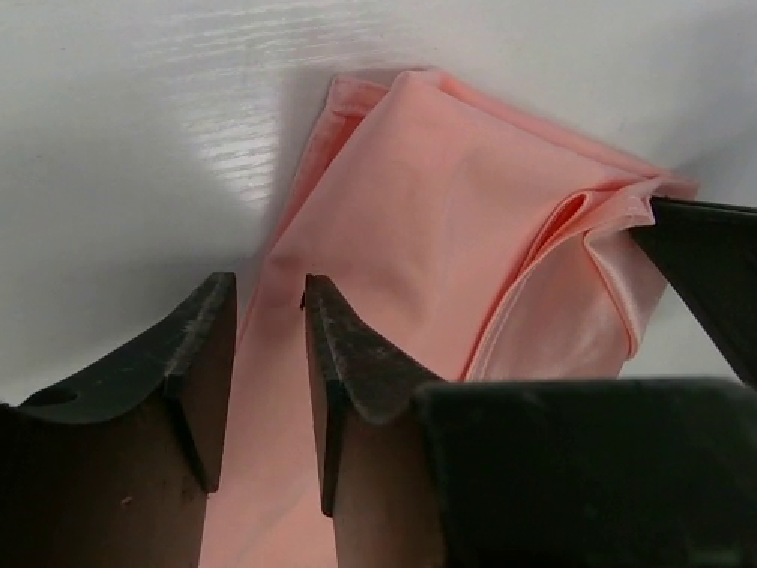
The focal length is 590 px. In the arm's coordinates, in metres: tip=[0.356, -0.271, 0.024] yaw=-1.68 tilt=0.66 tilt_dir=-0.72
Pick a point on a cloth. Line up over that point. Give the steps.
Cloth: pixel (463, 218)
Where the gripper would land: (257, 270)
Gap right in the picture ≈ 0.067 m
Gap up in the picture ≈ 0.005 m
Picture right, in the arm's axes = (cos(yaw), sin(yaw)) = (cos(-1.68), sin(-1.68)) = (-0.109, -0.994)
Picture up, in the arm's axes = (-sin(yaw), cos(yaw)) = (0.994, -0.109)
Move = gap right × picture right + gap up × picture up = 0.067 × (-0.109, -0.994) + 0.005 × (0.994, -0.109) = (-0.002, -0.067) m
Target = tip + move = (0.356, -0.271) + (-0.002, -0.067) = (0.354, -0.338) m
Length of the move = √((-0.002)² + (-0.067)²) = 0.067 m
Lined up to begin with (within 0.02 m)? 0.067 ≥ 0.02, so no
